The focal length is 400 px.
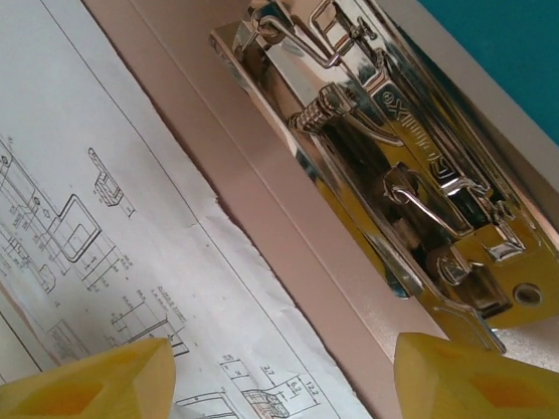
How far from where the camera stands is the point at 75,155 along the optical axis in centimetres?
15.9

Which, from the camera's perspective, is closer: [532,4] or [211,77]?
[532,4]

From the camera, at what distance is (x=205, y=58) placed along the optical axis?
110 millimetres

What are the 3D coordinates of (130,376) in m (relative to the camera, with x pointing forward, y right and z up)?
(0.071, -0.027, -0.030)

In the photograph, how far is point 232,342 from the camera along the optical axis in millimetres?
152

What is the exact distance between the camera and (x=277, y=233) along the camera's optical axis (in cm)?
12.0

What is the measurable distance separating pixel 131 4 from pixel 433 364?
123 millimetres

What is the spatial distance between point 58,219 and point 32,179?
2.3 cm

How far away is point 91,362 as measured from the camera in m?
0.08

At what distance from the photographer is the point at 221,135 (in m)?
0.12

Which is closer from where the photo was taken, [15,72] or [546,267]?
[546,267]

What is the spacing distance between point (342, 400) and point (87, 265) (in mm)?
132

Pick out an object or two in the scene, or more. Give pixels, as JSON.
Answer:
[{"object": "steel lever clip", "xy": [395, 157]}]

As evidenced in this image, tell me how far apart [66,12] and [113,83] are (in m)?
0.03

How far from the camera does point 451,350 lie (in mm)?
80

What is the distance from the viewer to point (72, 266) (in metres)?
0.20

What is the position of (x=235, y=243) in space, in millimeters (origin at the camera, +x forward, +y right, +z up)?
(131, -14, -11)

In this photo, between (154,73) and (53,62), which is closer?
(154,73)
